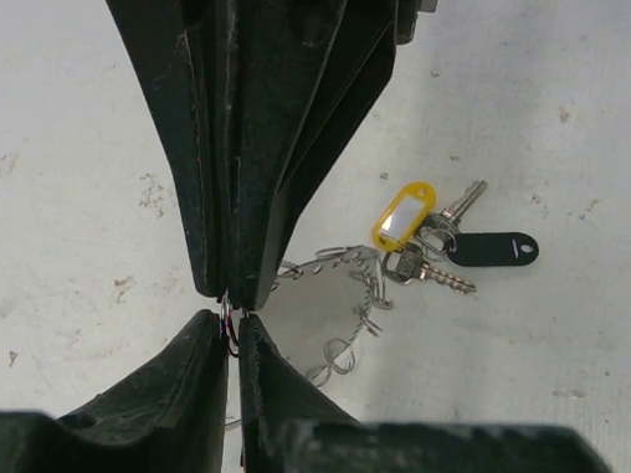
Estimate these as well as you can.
Is pixel column 37, row 360 at a shallower depth than pixel column 588, row 325? (Y/N)
Answer:
N
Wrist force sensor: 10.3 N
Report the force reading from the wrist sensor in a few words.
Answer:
10.3 N
Is the camera closer to pixel column 491, row 173 than to pixel column 386, row 25? (Y/N)
Answer:
N
Report the point-to-point distance between the loose keys at column 431, row 226 and pixel column 491, row 173. In m, please. Roughly is fine.
Answer:
0.05 meters
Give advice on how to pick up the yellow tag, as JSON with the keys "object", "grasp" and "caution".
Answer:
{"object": "yellow tag", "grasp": "pinch it gently by its opposite edges", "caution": "lift slowly, as the keys and rings beside it may come along or snag"}
Estimate, in the real 3D scene, the distance from pixel column 544, row 387 to pixel column 37, row 360. In m, please. Roughly is fine.
Answer:
0.31 meters
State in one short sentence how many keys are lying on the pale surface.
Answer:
There are two keys on the surface.
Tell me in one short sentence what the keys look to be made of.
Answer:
The keys look to be made of metal.
